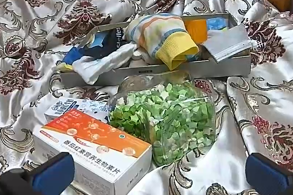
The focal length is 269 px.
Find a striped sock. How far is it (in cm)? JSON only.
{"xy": [161, 42], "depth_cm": 42.7}
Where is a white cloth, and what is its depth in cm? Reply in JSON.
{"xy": [100, 64], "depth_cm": 43.5}
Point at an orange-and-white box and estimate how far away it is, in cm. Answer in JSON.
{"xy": [92, 153], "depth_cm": 28.0}
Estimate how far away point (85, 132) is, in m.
0.313
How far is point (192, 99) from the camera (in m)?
0.339
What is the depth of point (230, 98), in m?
0.399
